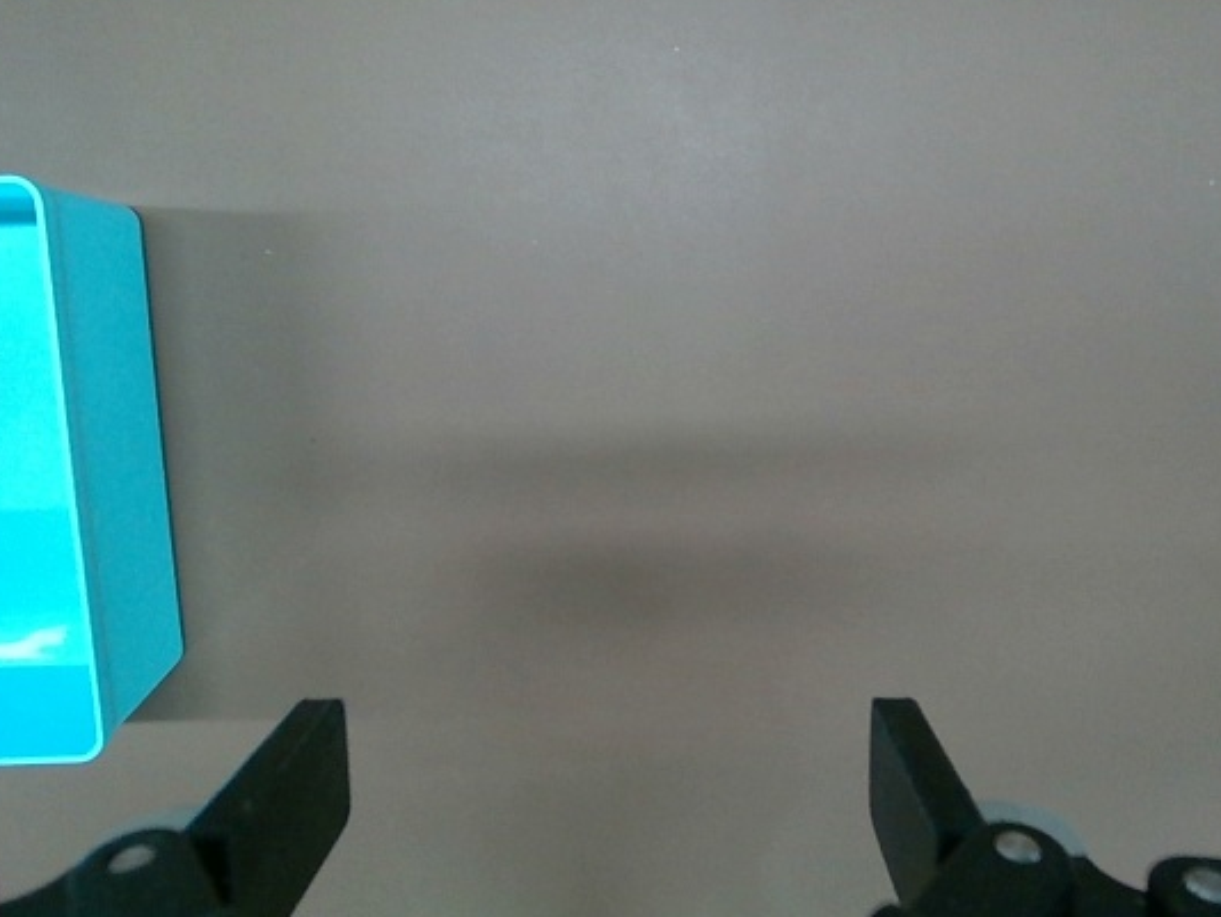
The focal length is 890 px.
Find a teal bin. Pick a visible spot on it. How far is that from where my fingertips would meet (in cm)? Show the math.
Where the fingertips would meet: pixel (612, 713), depth ≈ 16.4 cm
Teal bin: pixel (53, 591), depth ≈ 57.9 cm
Forward = object depth - fingertip depth = 57.9 - 16.4 = 41.5 cm
Right of the fingertips ≈ -39.5 cm
Down from the fingertips ≈ 7.8 cm
Straight-line distance = sqrt(forward^2 + right^2 + down^2) = sqrt(41.5^2 + (-39.5)^2 + 7.8^2) = 57.8 cm
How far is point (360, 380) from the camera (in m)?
0.564
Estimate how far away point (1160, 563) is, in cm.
58.4
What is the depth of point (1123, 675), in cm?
59.6
